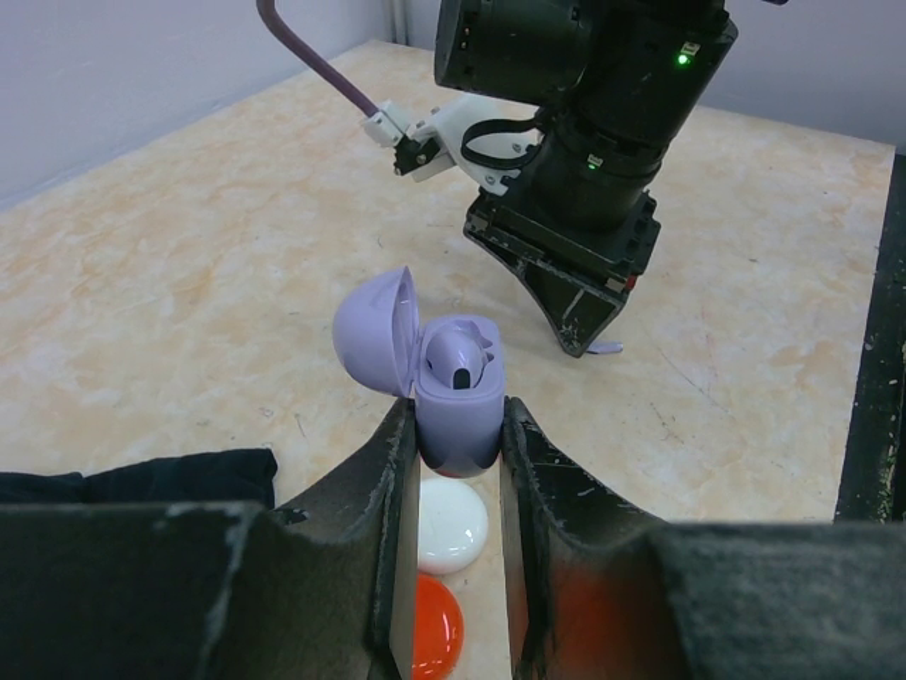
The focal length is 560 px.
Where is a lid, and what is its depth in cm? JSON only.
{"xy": [375, 322], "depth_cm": 11.7}
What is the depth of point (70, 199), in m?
0.531
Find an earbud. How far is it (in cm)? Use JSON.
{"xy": [455, 354], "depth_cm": 11.8}
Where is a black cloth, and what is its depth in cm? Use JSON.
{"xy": [231, 475], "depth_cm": 27.9}
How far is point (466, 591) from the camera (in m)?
0.267
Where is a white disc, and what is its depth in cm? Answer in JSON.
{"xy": [450, 509], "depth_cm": 27.6}
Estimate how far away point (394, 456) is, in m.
0.100
